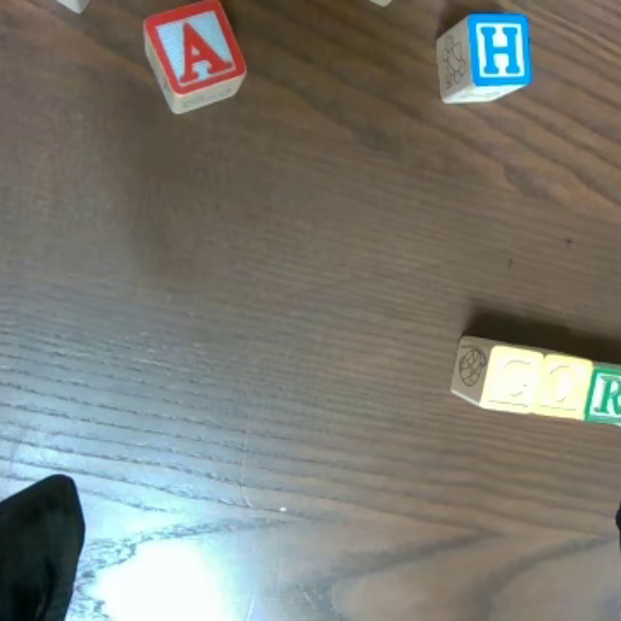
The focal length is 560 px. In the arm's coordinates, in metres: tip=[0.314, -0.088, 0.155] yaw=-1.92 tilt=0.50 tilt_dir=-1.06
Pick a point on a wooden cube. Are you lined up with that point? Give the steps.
Wooden cube: pixel (194, 52)
Going straight down, the gripper lands at: (219, 358)
Gap right in the picture ≈ -0.012 m
Gap up in the picture ≈ 0.119 m
Picture right, in the arm's axes = (cos(yaw), sin(yaw)) = (cos(-1.92), sin(-1.92)) = (-0.342, -0.940)
Picture up, in the arm's axes = (-sin(yaw), cos(yaw)) = (0.940, -0.342)
Move = gap right × picture right + gap up × picture up = -0.012 × (-0.342, -0.940) + 0.119 × (0.940, -0.342) = (0.116, -0.029) m
Target = tip + move = (0.314, -0.088) + (0.116, -0.029) = (0.430, -0.117) m
Distance to move = √(0.116² + (-0.029)²) = 0.120 m
Lined up (within 0.02 m)? 0.120 ≥ 0.02, so no
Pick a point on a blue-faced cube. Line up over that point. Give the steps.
Blue-faced cube: pixel (485, 62)
Going straight down, the gripper lands at: (219, 358)
Gap right in the picture ≈ 0.109 m
Gap up in the picture ≈ 0.129 m
Picture right, in the arm's axes = (cos(yaw), sin(yaw)) = (cos(-1.92), sin(-1.92)) = (-0.342, -0.940)
Picture up, in the arm's axes = (-sin(yaw), cos(yaw)) = (0.940, -0.342)
Move = gap right × picture right + gap up × picture up = 0.109 × (-0.342, -0.940) + 0.129 × (0.940, -0.342) = (0.084, -0.147) m
Target = tip + move = (0.314, -0.088) + (0.084, -0.147) = (0.398, -0.235) m
Distance to move = √(0.084² + (-0.147)²) = 0.169 m
Already lined up (within 0.02 m)? 0.169 ≥ 0.02, so no
